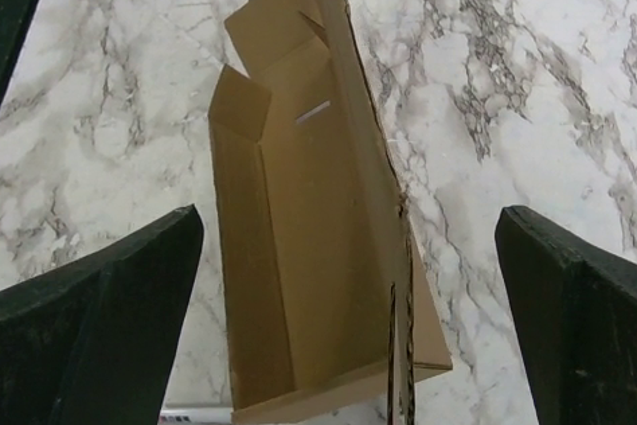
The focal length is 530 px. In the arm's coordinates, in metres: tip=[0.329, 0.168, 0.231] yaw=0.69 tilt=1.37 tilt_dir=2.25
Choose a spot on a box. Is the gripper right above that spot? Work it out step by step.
Box: at (329, 300)
Where the gripper would land: (341, 317)
Error right in the picture ≈ -0.006 m
Error up in the picture ≈ 0.010 m
Picture right, in the arm's axes = (cos(yaw), sin(yaw)) = (cos(0.69), sin(0.69)) = (0.771, 0.637)
Picture up, in the arm's axes = (-sin(yaw), cos(yaw)) = (-0.637, 0.771)
Move = error right · picture right + error up · picture up = -0.006 · (0.771, 0.637) + 0.010 · (-0.637, 0.771) = (-0.011, 0.004) m
Target = tip + move = (0.329, 0.168) + (-0.011, 0.004) = (0.318, 0.172) m
Length of the move = √((-0.011)² + 0.004²) = 0.012 m
Lined up (within 0.02 m)? 0.012 < 0.02, so yes
